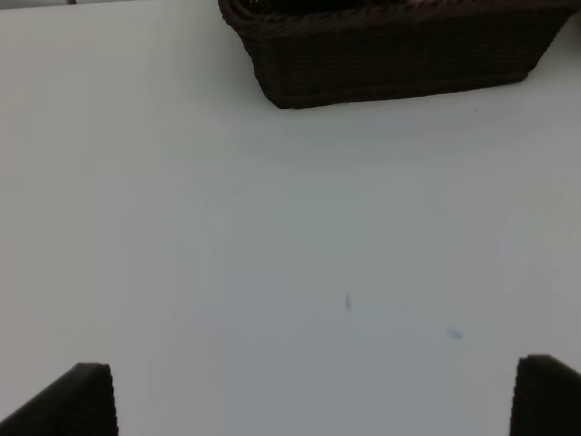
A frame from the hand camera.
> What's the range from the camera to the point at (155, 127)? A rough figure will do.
Roughly 0.52 meters from the viewpoint.
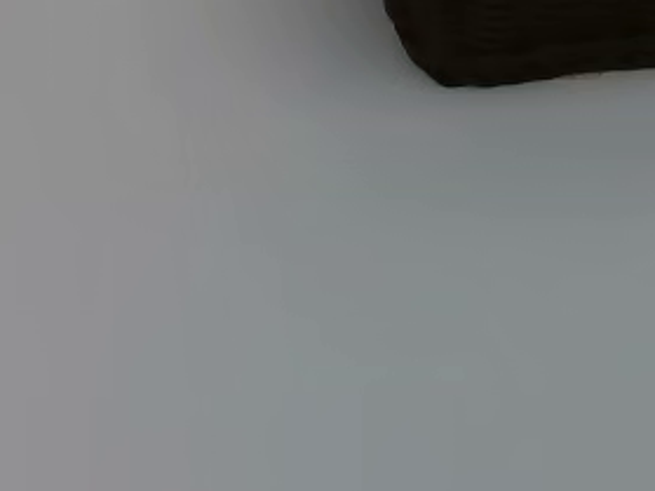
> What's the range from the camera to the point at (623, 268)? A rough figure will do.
Roughly 0.48 meters from the viewpoint.
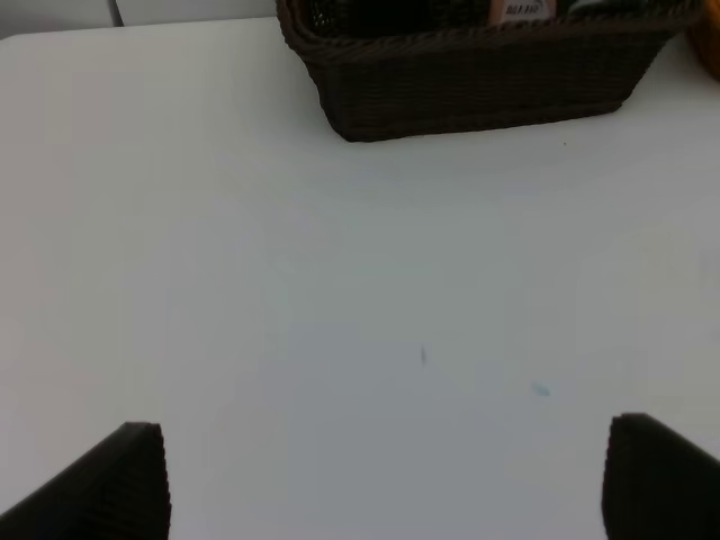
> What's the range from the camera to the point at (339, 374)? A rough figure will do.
Roughly 0.41 meters from the viewpoint.
